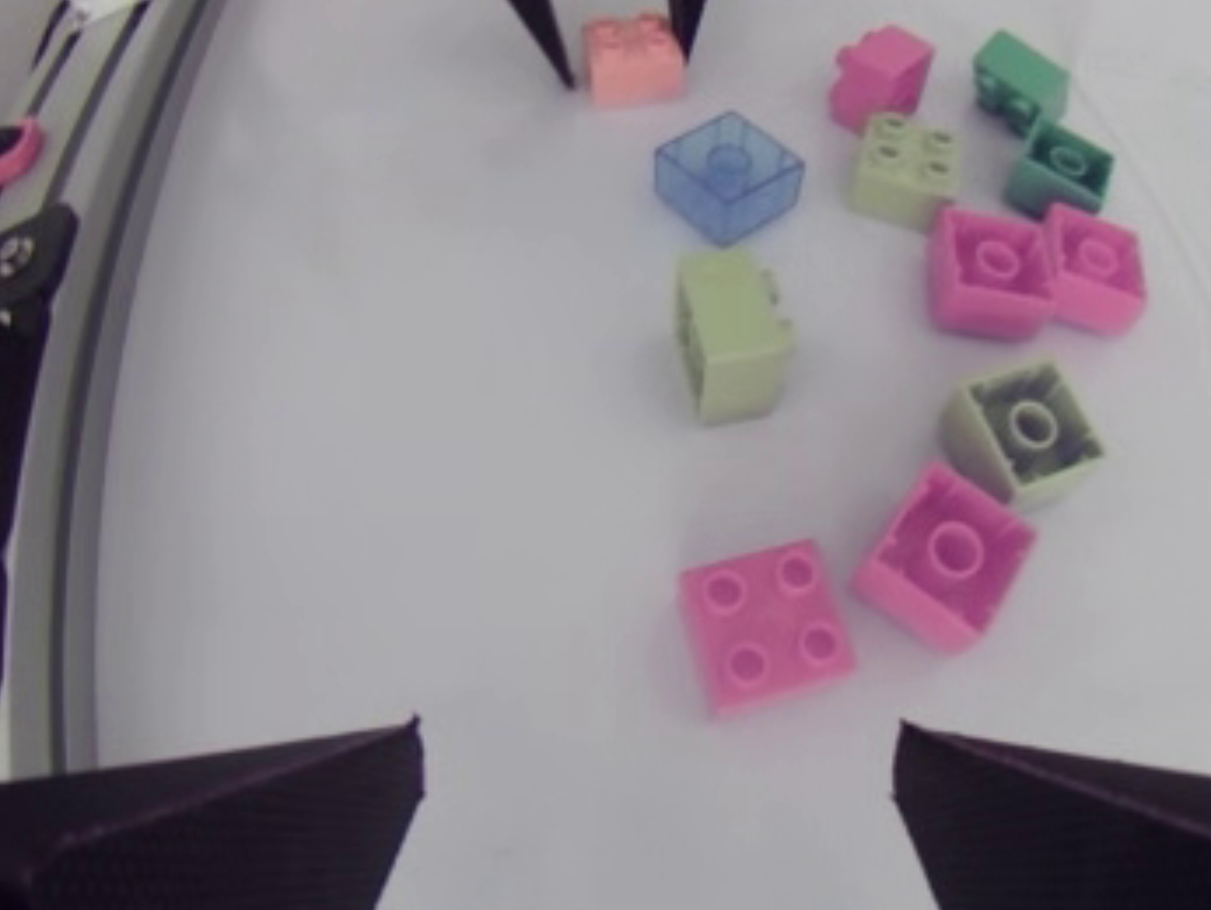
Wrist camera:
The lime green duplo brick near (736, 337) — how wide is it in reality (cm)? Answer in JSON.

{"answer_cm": 2.5}

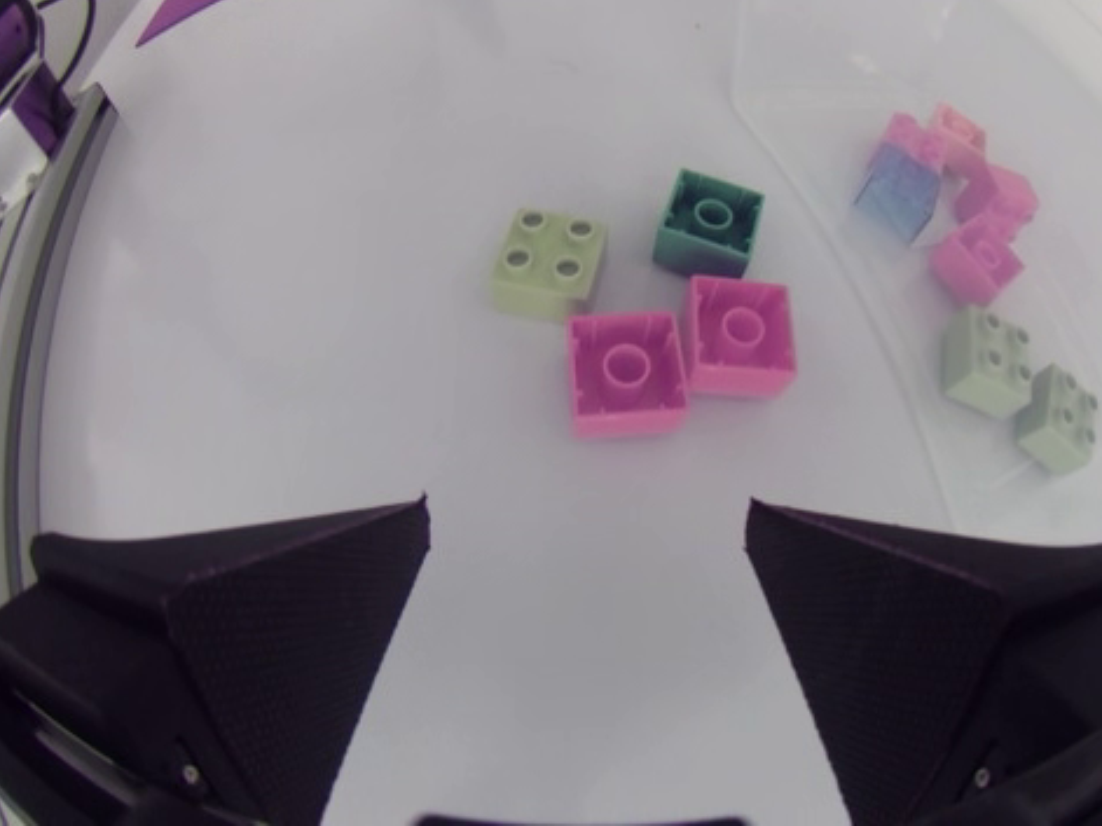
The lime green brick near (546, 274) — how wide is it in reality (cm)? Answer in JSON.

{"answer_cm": 3.0}

